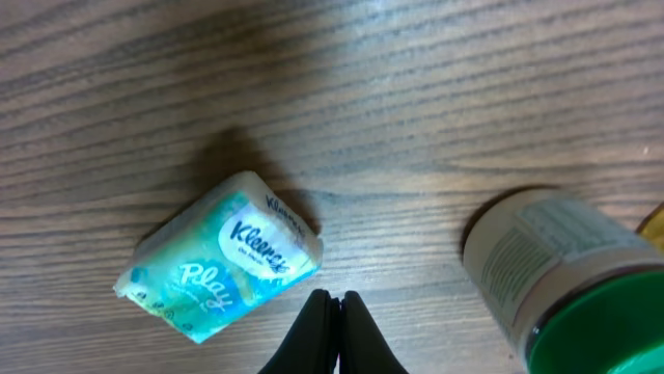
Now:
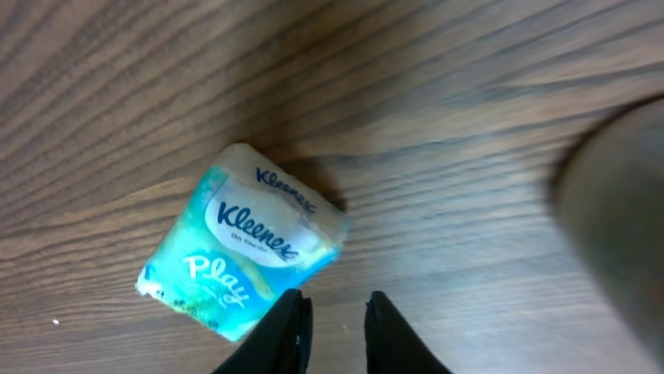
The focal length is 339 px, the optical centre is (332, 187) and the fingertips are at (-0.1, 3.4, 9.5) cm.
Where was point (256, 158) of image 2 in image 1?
[263, 186]
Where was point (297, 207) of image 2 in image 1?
[294, 230]
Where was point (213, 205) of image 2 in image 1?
[230, 223]
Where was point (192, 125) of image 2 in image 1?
[203, 147]
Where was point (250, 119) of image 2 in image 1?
[258, 152]
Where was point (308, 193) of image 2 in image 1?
[298, 219]
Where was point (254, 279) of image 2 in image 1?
[242, 287]
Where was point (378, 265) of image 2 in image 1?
[331, 281]
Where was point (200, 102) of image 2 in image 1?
[218, 130]
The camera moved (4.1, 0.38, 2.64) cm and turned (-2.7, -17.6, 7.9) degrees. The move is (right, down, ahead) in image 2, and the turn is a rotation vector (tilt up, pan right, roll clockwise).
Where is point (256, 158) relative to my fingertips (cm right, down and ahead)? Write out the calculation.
Match in image 1: (263, 186)
Lens distortion: small
Without the rotation = (263, 186) rotated by (2.7, 17.6, -7.9) degrees = (367, 172)
Shift in x = 367 - 256 = 111 px
Pixels from centre = 367 - 332 = 35 px
Depth = (focal length · move right - pixels from centre · move ahead) / shift = (339 · 4.1 - 35 · 2.64) / 111 = (1389.9 - 92.4) / 111 = 1297.5 / 111 = 11.7 cm
Right of the camera = (x - centre x) · depth / focal length = (256 - 332) · 11.7 / 339 = -2.6 cm
Down from the camera = (y - centre y) · depth / focal length = (158 - 187) · 11.7 / 339 = -1.0 cm
Offset = (right, down, depth) - fingertips = (-2.6, -1.0, 11.7) - (-0.1, 3.4, 9.5) = (-2.5, -4.4, 2.2) cm
Would the fingertips close on that exact spot? no
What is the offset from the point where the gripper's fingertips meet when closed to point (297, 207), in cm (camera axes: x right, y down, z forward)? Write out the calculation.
Match in image 1: (294, 230)
Lens distortion: small
Without the rotation = (294, 230) rotated by (2.7, 17.6, -7.9) degrees = (404, 212)
Shift in x = 404 - 297 = 107 px
Pixels from centre = 404 - 332 = 72 px
Depth = (focal length · move right - pixels from centre · move ahead) / shift = (339 · 4.1 - 72 · 2.64) / 107 = (1389.9 - 190.08) / 107 = 1199.82 / 107 = 11.2 cm
Right of the camera = (x - centre x) · depth / focal length = (297 - 332) · 11.2 / 339 = -1.2 cm
Down from the camera = (y - centre y) · depth / focal length = (207 - 187) · 11.2 / 339 = 0.7 cm
Offset = (right, down, depth) - fingertips = (-1.2, 0.7, 11.2) - (-0.1, 3.4, 9.5) = (-1.1, -2.7, 1.7) cm
Would the fingertips close on that exact spot? no
